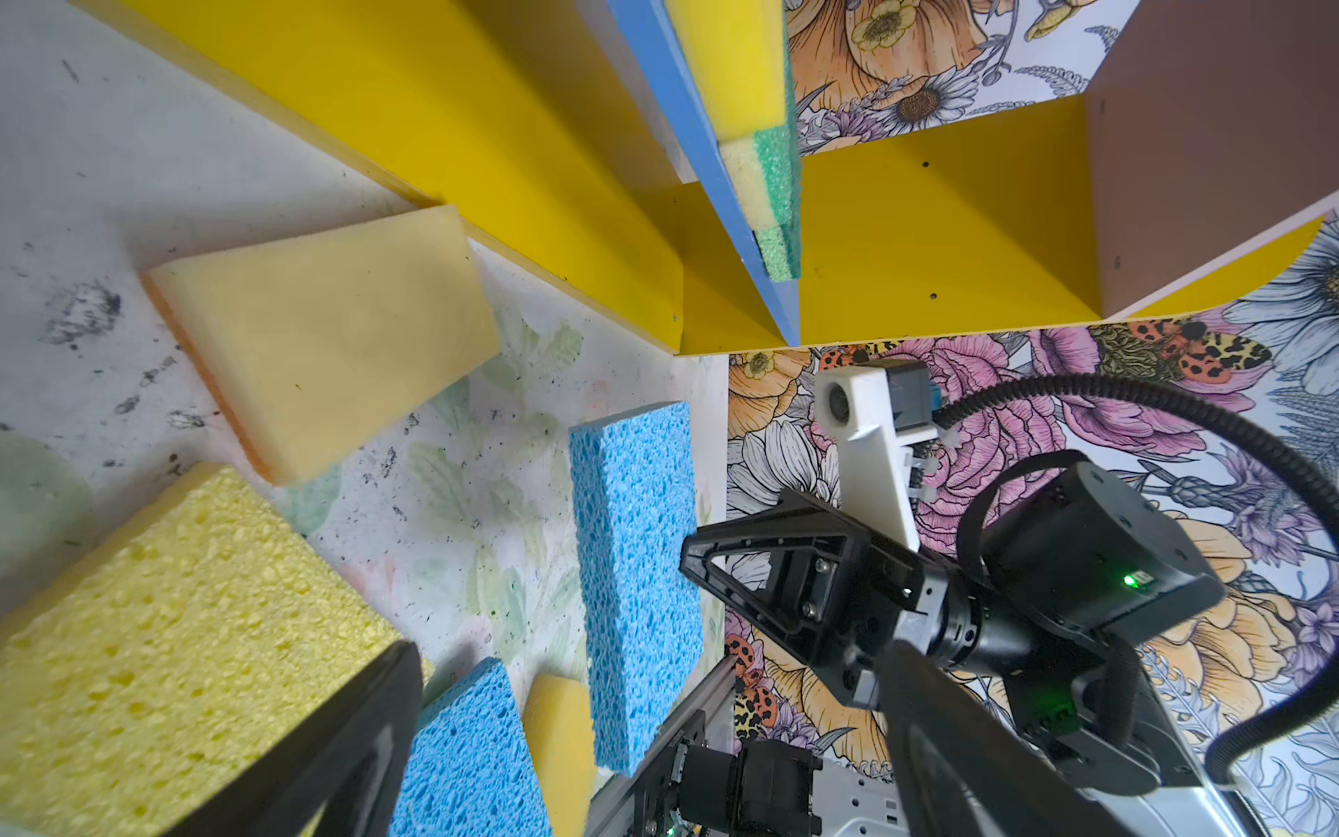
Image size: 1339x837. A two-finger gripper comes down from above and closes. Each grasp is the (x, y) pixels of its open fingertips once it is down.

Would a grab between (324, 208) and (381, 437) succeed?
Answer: Yes

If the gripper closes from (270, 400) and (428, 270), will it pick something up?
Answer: No

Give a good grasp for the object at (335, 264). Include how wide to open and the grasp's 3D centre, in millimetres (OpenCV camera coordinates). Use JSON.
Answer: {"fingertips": [[308, 202], [408, 425]], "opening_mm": 90, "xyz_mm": [-120, -30, 194]}

